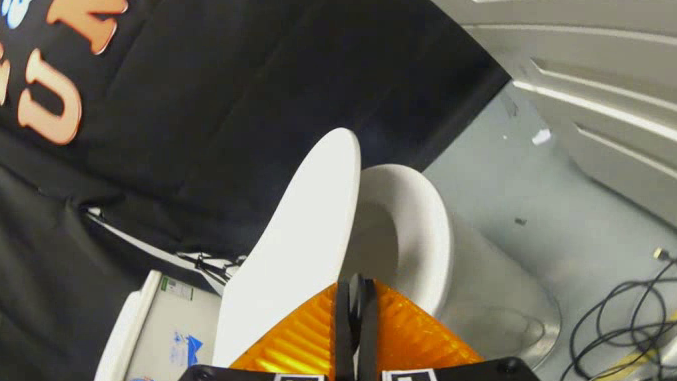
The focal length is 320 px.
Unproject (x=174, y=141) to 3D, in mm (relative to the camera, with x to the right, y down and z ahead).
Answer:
(-579, -177, 1017)

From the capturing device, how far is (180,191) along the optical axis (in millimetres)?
1169

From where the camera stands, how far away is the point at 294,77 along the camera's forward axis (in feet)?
3.045

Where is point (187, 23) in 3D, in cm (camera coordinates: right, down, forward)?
(-46.9, -55.2, 76.3)

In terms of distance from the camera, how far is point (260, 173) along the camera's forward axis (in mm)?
1148

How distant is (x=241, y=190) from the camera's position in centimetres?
119.4

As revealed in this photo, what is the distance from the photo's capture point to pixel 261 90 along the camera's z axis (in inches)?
37.13

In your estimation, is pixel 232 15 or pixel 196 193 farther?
pixel 196 193

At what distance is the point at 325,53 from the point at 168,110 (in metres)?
0.566

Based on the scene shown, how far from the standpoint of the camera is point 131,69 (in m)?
0.825

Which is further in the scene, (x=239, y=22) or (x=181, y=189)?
(x=181, y=189)

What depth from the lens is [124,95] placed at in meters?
0.878

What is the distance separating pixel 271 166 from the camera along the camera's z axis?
44.55 inches

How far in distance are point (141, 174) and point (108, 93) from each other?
0.384 meters

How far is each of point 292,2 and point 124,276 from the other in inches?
57.27

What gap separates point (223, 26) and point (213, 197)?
0.731 metres

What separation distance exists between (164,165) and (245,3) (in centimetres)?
71.6

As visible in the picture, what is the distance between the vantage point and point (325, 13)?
80.7cm

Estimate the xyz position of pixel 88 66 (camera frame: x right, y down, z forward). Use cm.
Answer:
(-89.4, -44.4, 78.3)

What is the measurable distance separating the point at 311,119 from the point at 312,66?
0.202 meters
